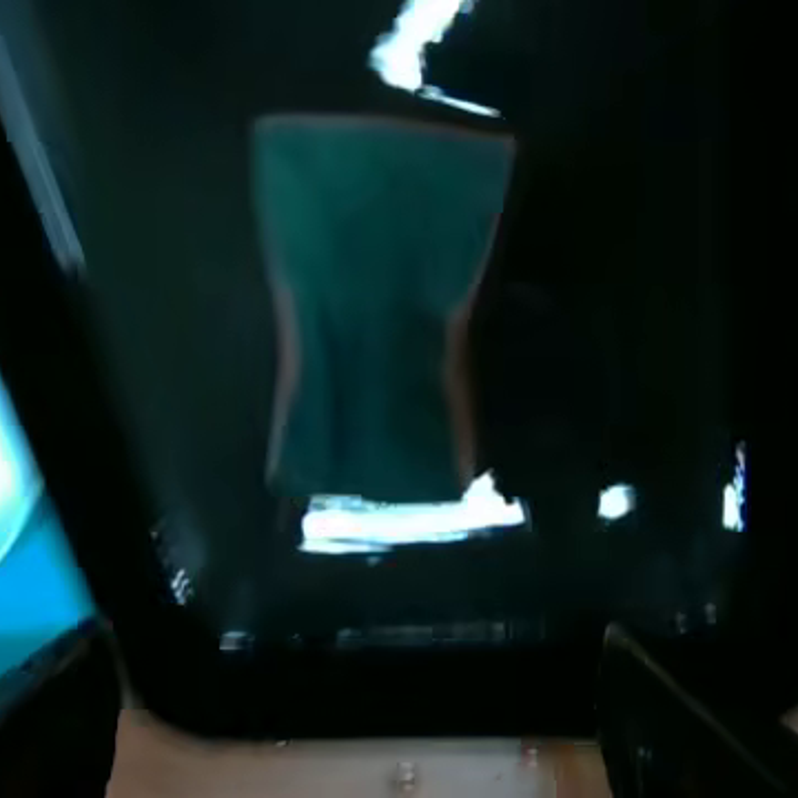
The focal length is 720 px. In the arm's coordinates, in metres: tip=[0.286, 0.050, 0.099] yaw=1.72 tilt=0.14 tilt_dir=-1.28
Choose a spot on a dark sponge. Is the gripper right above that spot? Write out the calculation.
Dark sponge: pixel (373, 333)
Going straight down, the gripper lands at: (410, 362)
Offset right in the picture ≈ -0.010 m
Offset up in the picture ≈ 0.008 m
Picture right, in the arm's axes = (cos(yaw), sin(yaw)) = (cos(1.72), sin(1.72)) = (-0.149, 0.989)
Picture up, in the arm's axes = (-sin(yaw), cos(yaw)) = (-0.989, -0.149)
Move = offset right × picture right + offset up × picture up = -0.010 × (-0.149, 0.989) + 0.008 × (-0.989, -0.149) = (-0.006, -0.011) m
Goal = tip + move = (0.286, 0.050) + (-0.006, -0.011) = (0.280, 0.039) m
Distance to move = √((-0.006)² + (-0.011)²) = 0.013 m
Lined up (within 0.02 m)? 0.013 < 0.02, so yes
